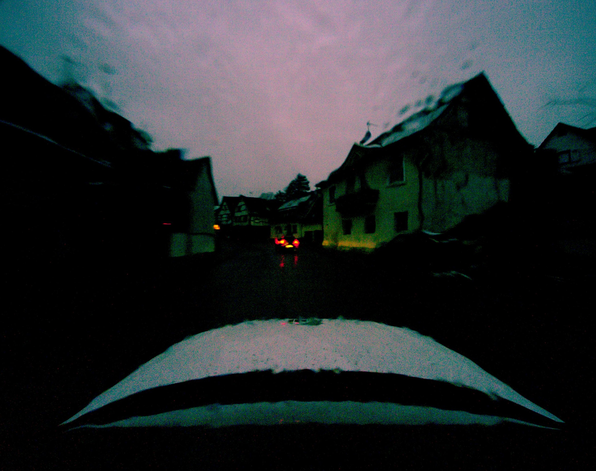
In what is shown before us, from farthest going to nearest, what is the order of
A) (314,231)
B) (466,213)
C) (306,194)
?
(306,194)
(314,231)
(466,213)

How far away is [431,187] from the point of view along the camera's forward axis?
39.7ft

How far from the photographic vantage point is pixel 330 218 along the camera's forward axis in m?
21.8

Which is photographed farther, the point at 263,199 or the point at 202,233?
the point at 263,199

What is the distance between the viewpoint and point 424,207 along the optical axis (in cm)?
1210

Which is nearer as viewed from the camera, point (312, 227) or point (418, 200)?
point (418, 200)

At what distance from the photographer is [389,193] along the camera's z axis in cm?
1452

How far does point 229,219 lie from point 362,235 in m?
44.2

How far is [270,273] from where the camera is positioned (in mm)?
8634

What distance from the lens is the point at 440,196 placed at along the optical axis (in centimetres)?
1247

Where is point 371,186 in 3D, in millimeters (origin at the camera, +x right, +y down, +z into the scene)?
(5062, -3415, 16160)

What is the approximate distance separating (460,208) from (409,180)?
325 cm

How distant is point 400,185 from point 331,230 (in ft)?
28.8

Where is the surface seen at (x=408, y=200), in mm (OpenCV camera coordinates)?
(6236, -1962, 13090)

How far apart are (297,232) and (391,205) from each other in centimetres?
2307

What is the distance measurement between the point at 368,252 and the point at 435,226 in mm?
5026

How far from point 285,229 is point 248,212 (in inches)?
360

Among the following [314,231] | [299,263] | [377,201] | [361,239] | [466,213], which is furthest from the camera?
[314,231]

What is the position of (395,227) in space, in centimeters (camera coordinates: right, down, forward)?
(596, -40, 1425)

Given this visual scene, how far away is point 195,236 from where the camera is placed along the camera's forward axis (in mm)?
11215

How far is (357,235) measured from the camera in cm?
1760

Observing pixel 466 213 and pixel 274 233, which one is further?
pixel 274 233

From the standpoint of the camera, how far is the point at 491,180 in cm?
1359
